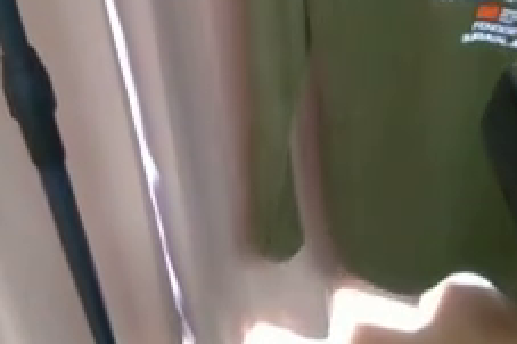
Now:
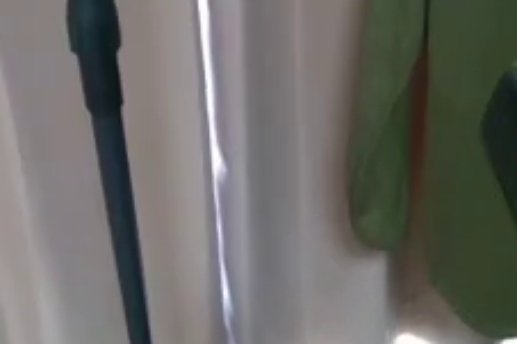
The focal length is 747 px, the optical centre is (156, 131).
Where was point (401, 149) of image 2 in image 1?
[318, 135]
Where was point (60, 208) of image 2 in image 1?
[6, 232]
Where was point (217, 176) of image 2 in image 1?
[152, 183]
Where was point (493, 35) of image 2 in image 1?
[385, 34]
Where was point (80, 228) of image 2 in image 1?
[28, 247]
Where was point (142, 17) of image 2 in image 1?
[60, 45]
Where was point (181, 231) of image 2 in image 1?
[124, 234]
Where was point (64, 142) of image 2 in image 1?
[1, 170]
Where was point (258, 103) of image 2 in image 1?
[181, 108]
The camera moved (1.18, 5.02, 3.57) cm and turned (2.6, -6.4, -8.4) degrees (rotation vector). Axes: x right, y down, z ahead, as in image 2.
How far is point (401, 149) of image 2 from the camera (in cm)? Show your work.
Same point in image 1: (318, 135)
Lens distortion: small
Without the rotation = (318, 135) rotated by (-2.6, 6.4, 8.4) degrees = (403, 200)
Shift in y = 200 - 149 = 51 px
Pixels from centre = 200 - 131 = 69 px
Depth = (focal length * move down - pixels from centre * move ahead) / shift = (747 * 5.02 - 69 * 3.57) / 51 = (3749.94 - 246.33) / 51 = 3503.61 / 51 = 68.7 cm
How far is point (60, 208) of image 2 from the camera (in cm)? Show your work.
Same point in image 1: (6, 232)
Lens distortion: small
Without the rotation = (6, 232) rotated by (-2.6, 6.4, 8.4) degrees = (75, 248)
Shift in y = 248 - 208 = 40 px
Pixels from centre = 248 - 131 = 117 px
Depth = (focal length * move down - pixels from centre * move ahead) / shift = (747 * 5.02 - 117 * 3.57) / 40 = (3749.94 - 417.69) / 40 = 3332.25 / 40 = 83.3 cm
